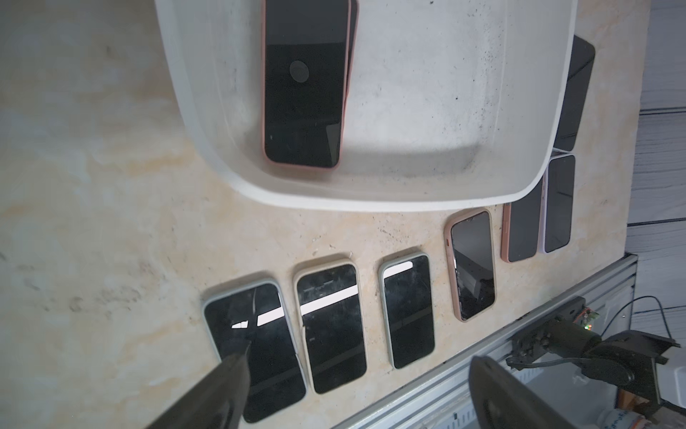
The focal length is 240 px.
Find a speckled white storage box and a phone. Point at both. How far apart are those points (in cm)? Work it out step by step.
Speckled white storage box: at (458, 78), depth: about 28.8 cm
Phone: at (403, 274), depth: about 30.3 cm
Offset in the image plane: about 23.3 cm
Depth offset = 30.3 - 28.8 = 1.5 cm
Total distance = sqrt(offset in the image plane^2 + depth offset^2) = sqrt(23.3^2 + 1.5^2) = 23.3 cm
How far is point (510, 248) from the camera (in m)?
0.369
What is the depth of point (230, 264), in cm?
23.4
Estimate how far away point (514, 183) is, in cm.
27.8
